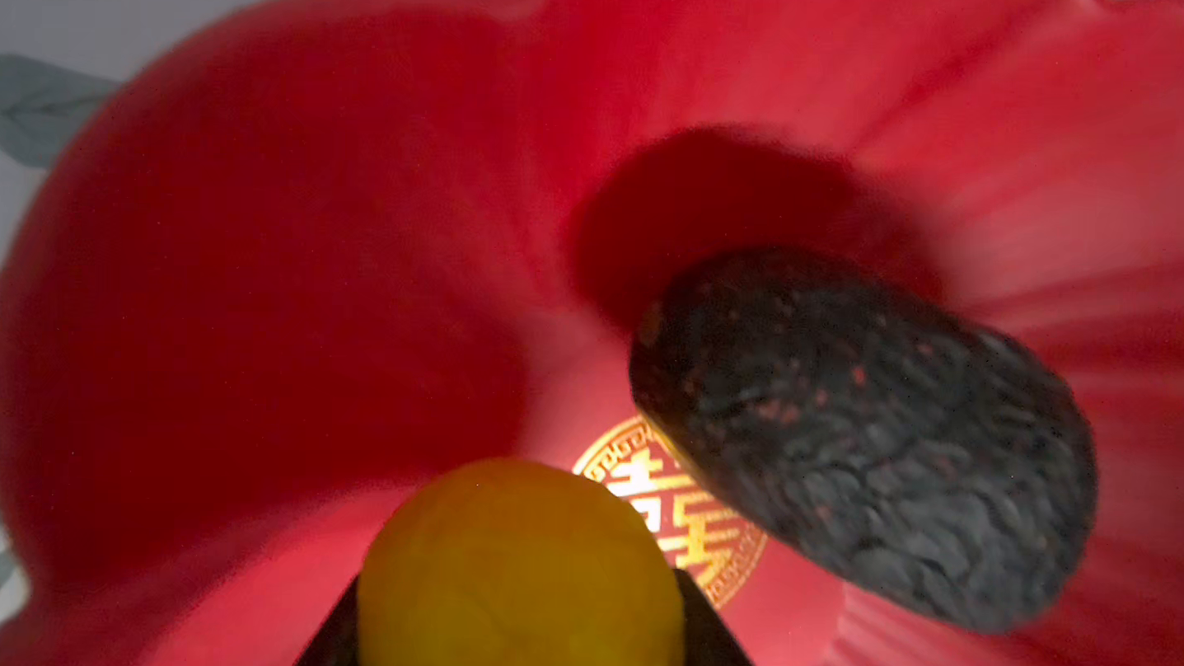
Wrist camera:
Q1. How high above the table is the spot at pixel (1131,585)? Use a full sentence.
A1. Relative to the table, the height of the spot at pixel (1131,585) is 35 millimetres.

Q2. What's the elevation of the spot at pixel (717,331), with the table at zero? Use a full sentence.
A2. The spot at pixel (717,331) is 39 millimetres above the table.

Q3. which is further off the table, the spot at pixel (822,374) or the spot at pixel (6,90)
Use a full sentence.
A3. Of the spot at pixel (822,374) and the spot at pixel (6,90), the spot at pixel (822,374) is higher.

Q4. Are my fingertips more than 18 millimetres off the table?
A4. Yes

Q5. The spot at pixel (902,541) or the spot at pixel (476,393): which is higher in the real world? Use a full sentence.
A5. The one that's higher is the spot at pixel (902,541).

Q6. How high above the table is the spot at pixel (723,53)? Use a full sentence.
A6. The spot at pixel (723,53) is 30 millimetres above the table.

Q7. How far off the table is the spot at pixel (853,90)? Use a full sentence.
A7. Relative to the table, the height of the spot at pixel (853,90) is 30 millimetres.

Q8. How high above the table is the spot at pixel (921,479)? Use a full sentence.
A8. The spot at pixel (921,479) is 54 millimetres above the table.

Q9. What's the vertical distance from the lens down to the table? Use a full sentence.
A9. The lens's height over the table is 118 millimetres.

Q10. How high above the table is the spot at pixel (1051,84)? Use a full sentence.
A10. The spot at pixel (1051,84) is 40 millimetres above the table.

